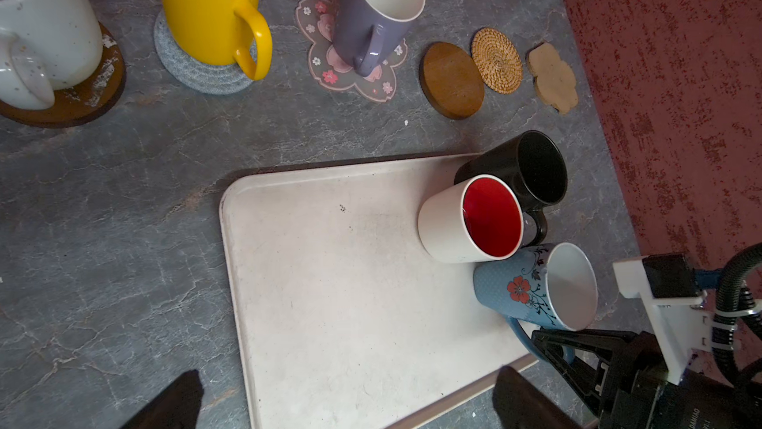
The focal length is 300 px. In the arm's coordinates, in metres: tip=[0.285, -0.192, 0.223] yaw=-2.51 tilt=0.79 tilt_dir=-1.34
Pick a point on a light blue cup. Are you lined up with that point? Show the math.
Light blue cup: pixel (519, 292)
Going straight down, the gripper lands at: (265, 324)
Offset right in the image ≈ 0.250 m
Offset up in the image ≈ 0.028 m
Image right, in the arm's axes = (cos(yaw), sin(yaw)) = (cos(-2.51), sin(-2.51)) = (-0.807, -0.590)
Image up, in the arm's axes = (-sin(yaw), cos(yaw)) = (0.590, -0.807)
Move = offset right × image right + offset up × image up = 0.250 × (-0.807, -0.590) + 0.028 × (0.590, -0.807) = (-0.185, -0.170) m
Goal = tip + move = (0.285, -0.192) + (-0.185, -0.170) = (0.100, -0.362) m
Length of the move = √((-0.185)² + (-0.170)²) = 0.251 m
Lined up (within 0.02 m)? 0.251 ≥ 0.02, so no
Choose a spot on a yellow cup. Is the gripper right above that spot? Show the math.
Yellow cup: pixel (207, 8)
Going straight down, the gripper lands at: (265, 324)
Offset right in the image ≈ -0.071 m
Offset up in the image ≈ 0.234 m
Image right, in the arm's axes = (cos(yaw), sin(yaw)) = (cos(-2.51), sin(-2.51)) = (-0.807, -0.590)
Image up, in the arm's axes = (-sin(yaw), cos(yaw)) = (0.590, -0.807)
Move = offset right × image right + offset up × image up = -0.071 × (-0.807, -0.590) + 0.234 × (0.590, -0.807) = (0.195, -0.147) m
Goal = tip + move = (0.285, -0.192) + (0.195, -0.147) = (0.480, -0.339) m
Length of the move = √(0.195² + (-0.147)²) = 0.244 m
Lined up (within 0.02 m)? 0.244 ≥ 0.02, so no
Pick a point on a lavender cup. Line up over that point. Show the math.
Lavender cup: pixel (372, 26)
Going straight down, the gripper lands at: (265, 324)
Offset right in the image ≈ 0.081 m
Offset up in the image ≈ 0.279 m
Image right, in the arm's axes = (cos(yaw), sin(yaw)) = (cos(-2.51), sin(-2.51)) = (-0.807, -0.590)
Image up, in the arm's axes = (-sin(yaw), cos(yaw)) = (0.590, -0.807)
Move = offset right × image right + offset up × image up = 0.081 × (-0.807, -0.590) + 0.279 × (0.590, -0.807) = (0.099, -0.273) m
Goal = tip + move = (0.285, -0.192) + (0.099, -0.273) = (0.384, -0.465) m
Length of the move = √(0.099² + (-0.273)²) = 0.290 m
Lined up before moving (within 0.02 m)? 0.290 ≥ 0.02, so no
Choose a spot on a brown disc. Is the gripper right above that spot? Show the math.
Brown disc: pixel (452, 78)
Going straight down, the gripper lands at: (265, 324)
Offset right in the image ≈ 0.241 m
Offset up in the image ≈ 0.309 m
Image right, in the arm's axes = (cos(yaw), sin(yaw)) = (cos(-2.51), sin(-2.51)) = (-0.807, -0.590)
Image up, in the arm's axes = (-sin(yaw), cos(yaw)) = (0.590, -0.807)
Move = offset right × image right + offset up × image up = 0.241 × (-0.807, -0.590) + 0.309 × (0.590, -0.807) = (-0.012, -0.392) m
Goal = tip + move = (0.285, -0.192) + (-0.012, -0.392) = (0.273, -0.584) m
Length of the move = √((-0.012)² + (-0.392)²) = 0.392 m
Lined up (within 0.02 m)? 0.392 ≥ 0.02, so no
